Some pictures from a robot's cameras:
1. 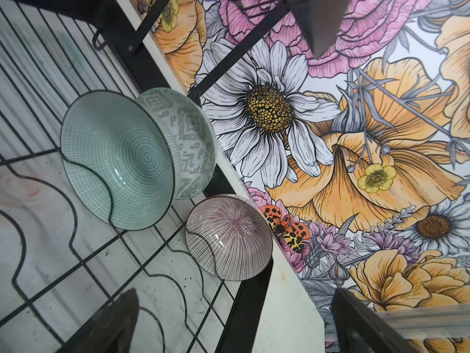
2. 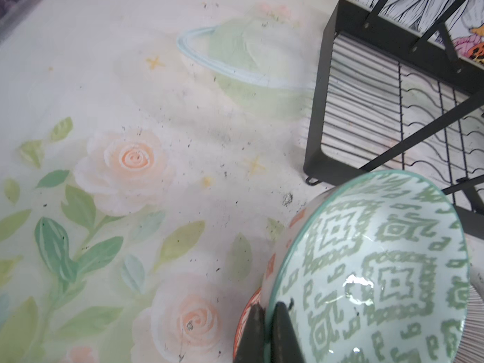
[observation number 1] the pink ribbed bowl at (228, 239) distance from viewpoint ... 293 millimetres
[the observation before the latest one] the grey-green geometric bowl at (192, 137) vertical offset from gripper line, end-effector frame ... Up 24 millimetres
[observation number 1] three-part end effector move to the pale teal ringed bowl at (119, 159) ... Left 119 millimetres, up 19 millimetres, forward 135 millimetres
